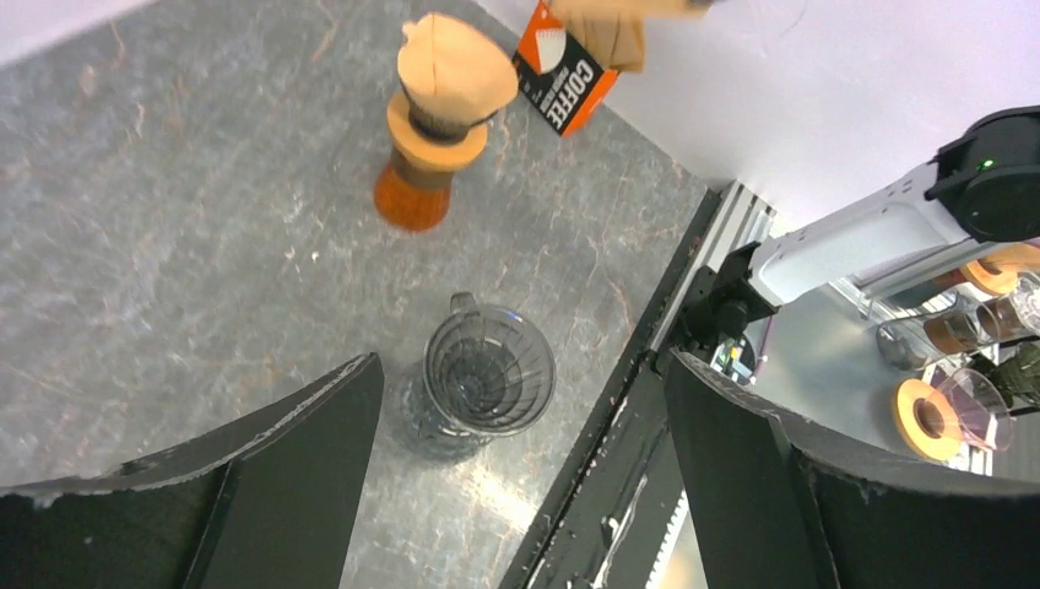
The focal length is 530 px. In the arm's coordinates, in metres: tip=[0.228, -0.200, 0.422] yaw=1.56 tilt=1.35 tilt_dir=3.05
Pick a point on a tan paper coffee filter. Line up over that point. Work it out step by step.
Tan paper coffee filter: pixel (456, 73)
Going straight down, the gripper lands at: (381, 500)
Offset right in the image ≈ 0.005 m
Offset up in the image ≈ 0.324 m
Image right, in the arm's axes = (cos(yaw), sin(yaw)) = (cos(1.56), sin(1.56)) = (0.011, 1.000)
Image up, in the arm's axes = (-sin(yaw), cos(yaw)) = (-1.000, 0.011)
Move = offset right × image right + offset up × image up = 0.005 × (0.011, 1.000) + 0.324 × (-1.000, 0.011) = (-0.324, 0.009) m
Target = tip + move = (0.228, -0.200) + (-0.324, 0.009) = (-0.096, -0.191) m
Length of the move = √((-0.324)² + 0.009²) = 0.324 m
Lined up before moving (within 0.02 m)? 0.324 ≥ 0.02, so no
